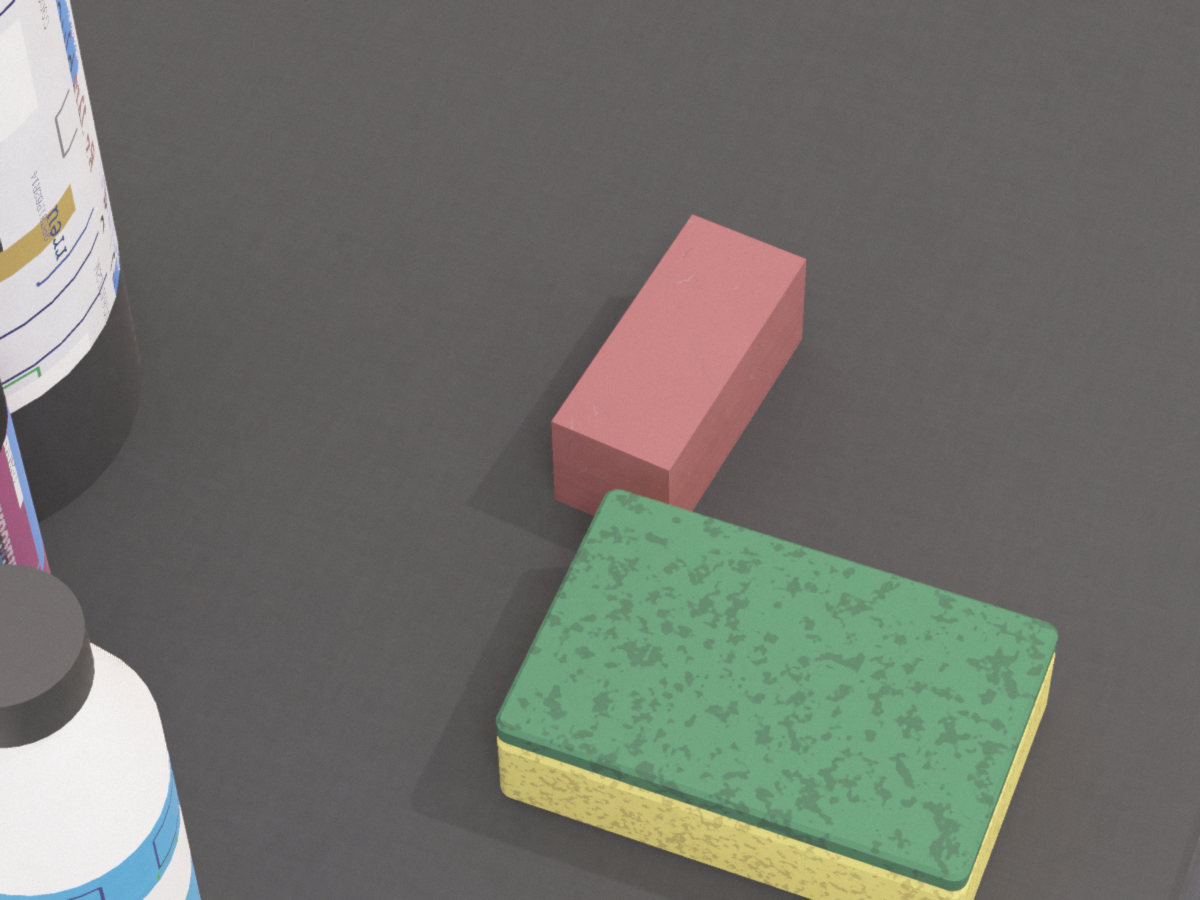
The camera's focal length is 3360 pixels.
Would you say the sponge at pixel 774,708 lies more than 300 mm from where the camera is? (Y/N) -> Y
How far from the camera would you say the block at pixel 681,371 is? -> 729 mm
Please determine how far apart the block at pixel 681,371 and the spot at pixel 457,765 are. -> 99 mm
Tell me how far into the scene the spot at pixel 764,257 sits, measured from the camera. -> 748 mm
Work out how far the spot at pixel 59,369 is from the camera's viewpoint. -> 713 mm
